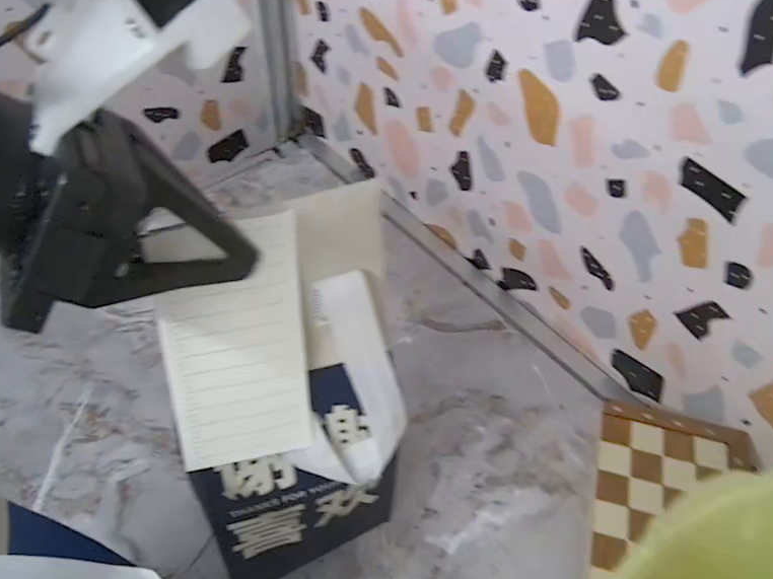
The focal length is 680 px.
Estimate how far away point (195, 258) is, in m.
0.291
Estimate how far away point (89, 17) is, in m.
0.238
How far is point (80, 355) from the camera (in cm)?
62.0
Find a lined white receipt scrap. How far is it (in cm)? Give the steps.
Position in the image: (229, 330)
Endpoints: (163, 352), (303, 331)
Apparent size = sqrt((303 - 163)^2 + (352 - 331)^2) = 142 px
Actual size: about 6.6 cm
Distance = focal length * actual size / apparent size = 680 * 6.6 / 142 = 31.6 cm
